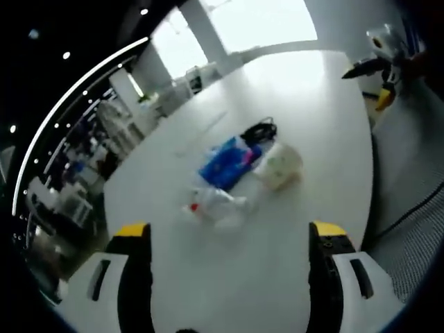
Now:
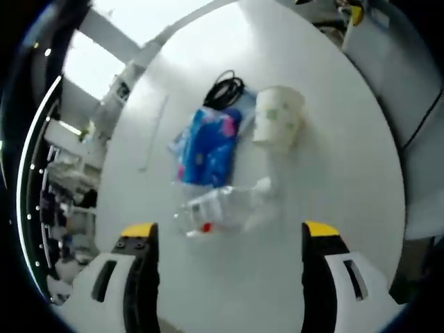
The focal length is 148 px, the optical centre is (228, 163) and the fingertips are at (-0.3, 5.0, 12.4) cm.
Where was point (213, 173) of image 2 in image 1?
[219, 180]
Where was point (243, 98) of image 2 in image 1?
[268, 143]
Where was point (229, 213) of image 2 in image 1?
[212, 206]
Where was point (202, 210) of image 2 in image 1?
[198, 195]
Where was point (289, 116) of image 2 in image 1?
[282, 167]
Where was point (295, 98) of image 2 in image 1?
[294, 157]
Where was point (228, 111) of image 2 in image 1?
[254, 147]
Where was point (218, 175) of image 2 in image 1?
[222, 183]
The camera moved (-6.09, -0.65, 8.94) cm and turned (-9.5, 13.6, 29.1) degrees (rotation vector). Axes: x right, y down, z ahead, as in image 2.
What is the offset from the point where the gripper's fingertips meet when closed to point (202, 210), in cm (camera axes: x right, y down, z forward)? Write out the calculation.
Same point in image 1: (198, 195)
Lens distortion: too large to triangulate
Depth by eye ≈ 18.9 cm
Right of the camera ≈ -3.5 cm
Down from the camera ≈ 6.3 cm
Offset = (right, down, depth) − fingertips = (-3.5, 6.3, 18.9) − (-0.3, 5.0, 12.4) = (-3.2, 1.3, 6.5) cm
If I closed now, would that point be between the fingertips? no
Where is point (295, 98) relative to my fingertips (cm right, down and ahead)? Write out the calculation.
Same point in image 1: (294, 157)
Lens distortion: too large to triangulate
Depth by eye ≈ 17.5 cm
Right of the camera ≈ 9.4 cm
Down from the camera ≈ -8.9 cm
Offset = (right, down, depth) − fingertips = (9.4, -8.9, 17.5) − (-0.3, 5.0, 12.4) = (9.7, -13.9, 5.1) cm
If I closed now, would that point be between the fingertips? no
